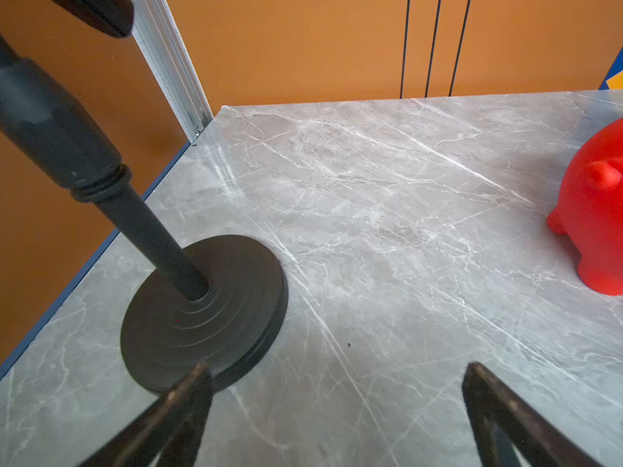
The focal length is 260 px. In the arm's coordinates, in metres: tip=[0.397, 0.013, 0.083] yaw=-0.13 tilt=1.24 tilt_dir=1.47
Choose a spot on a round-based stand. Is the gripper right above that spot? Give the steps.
Round-based stand: pixel (221, 329)
Where the gripper would land: (348, 420)
Gap right in the picture ≈ -0.078 m
Gap up in the picture ≈ 0.043 m
Picture right, in the arm's axes = (cos(yaw), sin(yaw)) = (cos(-0.13), sin(-0.13)) = (0.992, -0.130)
Picture up, in the arm's axes = (-sin(yaw), cos(yaw)) = (0.130, 0.992)
Move = gap right * picture right + gap up * picture up = -0.078 * (0.992, -0.130) + 0.043 * (0.130, 0.992) = (-0.072, 0.053) m
New position = tip + move = (0.397, 0.013) + (-0.072, 0.053) = (0.325, 0.066) m
Distance to move = sqrt((-0.072)^2 + 0.053^2) = 0.089 m
Lined up (within 0.02 m)? 0.089 >= 0.02, so no
